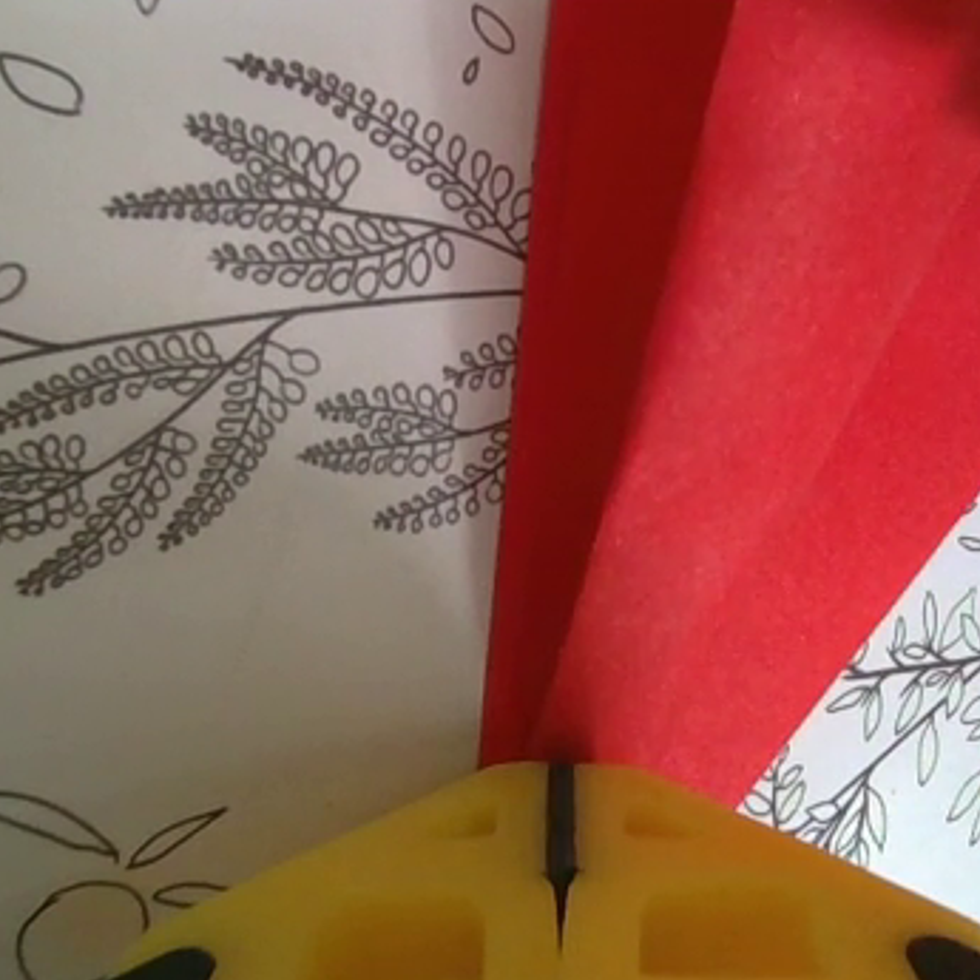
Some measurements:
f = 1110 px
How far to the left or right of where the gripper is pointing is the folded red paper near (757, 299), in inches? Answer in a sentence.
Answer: The horizontal offset in the image from the tool tip to the folded red paper near (757, 299) is 0.7 in right.
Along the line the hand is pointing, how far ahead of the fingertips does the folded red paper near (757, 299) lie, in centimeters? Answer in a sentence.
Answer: Measured along the approach axis, the fingertips are short of the folded red paper near (757, 299) by 2.1 cm.
